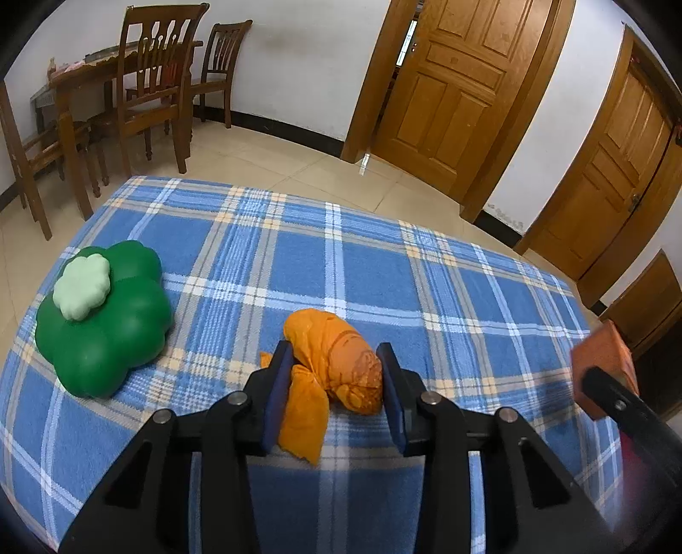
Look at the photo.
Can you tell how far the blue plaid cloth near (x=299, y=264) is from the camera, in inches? 6.7 in or so.
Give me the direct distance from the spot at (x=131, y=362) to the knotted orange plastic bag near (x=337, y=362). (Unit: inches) 3.8 in
